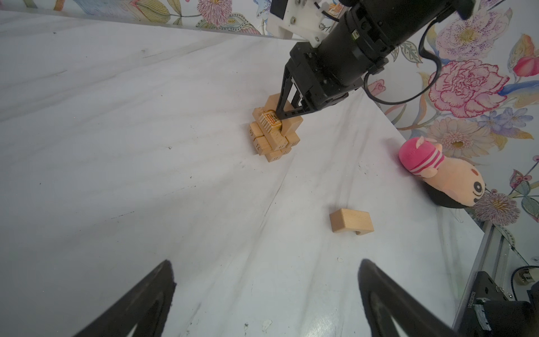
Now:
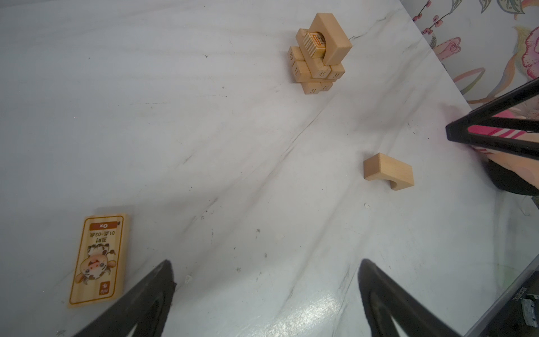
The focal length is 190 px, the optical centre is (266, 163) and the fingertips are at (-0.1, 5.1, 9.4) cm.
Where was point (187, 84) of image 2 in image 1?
[154, 183]
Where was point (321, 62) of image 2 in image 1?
[279, 134]
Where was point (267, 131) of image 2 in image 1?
[240, 211]
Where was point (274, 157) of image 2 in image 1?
[250, 237]
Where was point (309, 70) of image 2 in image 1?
[269, 144]
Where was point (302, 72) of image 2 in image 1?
[263, 147]
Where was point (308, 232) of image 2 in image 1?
[294, 307]
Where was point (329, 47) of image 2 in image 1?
[284, 123]
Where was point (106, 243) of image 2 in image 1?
out of view
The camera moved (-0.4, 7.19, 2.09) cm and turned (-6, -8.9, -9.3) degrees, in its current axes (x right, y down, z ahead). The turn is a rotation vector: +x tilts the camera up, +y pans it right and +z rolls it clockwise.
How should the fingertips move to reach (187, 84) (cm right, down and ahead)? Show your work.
Match in image 1: (154, 183)
Lens distortion: small, but non-square pixels can throw off triangulation
Estimated depth ≈ 24.0 cm
Right of the camera ≈ -10.1 cm
Down from the camera ≈ -9.4 cm
Offset = (right, down, depth) - fingertips = (-10.1, -9.4, 24.0) - (-0.1, 5.1, 9.4) = (-10.0, -14.5, 14.6) cm
Between the fingers? no
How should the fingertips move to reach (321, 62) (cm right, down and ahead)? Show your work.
Match in image 1: (279, 134)
Lens distortion: small
With the camera's turn undone = (279, 134) rotated by (6, 8.9, 9.3) degrees = (316, 117)
Disparity in y = 117 - 62 = 55 px
Pixels from centre = 117 - 163 = -46 px
Depth = (focal length × move down - pixels from centre × move ahead) / disparity = (190 × 7.19 - (-46) × 2.09) / 55 = (1366.1 - (-96.14)) / 55 = 1462.24 / 55 = 26.6 cm
Right of the camera ≈ 7.7 cm
Down from the camera ≈ -13.3 cm
Offset = (right, down, depth) - fingertips = (7.7, -13.3, 26.6) - (-0.1, 5.1, 9.4) = (7.8, -18.4, 17.2) cm
Between the fingers? no
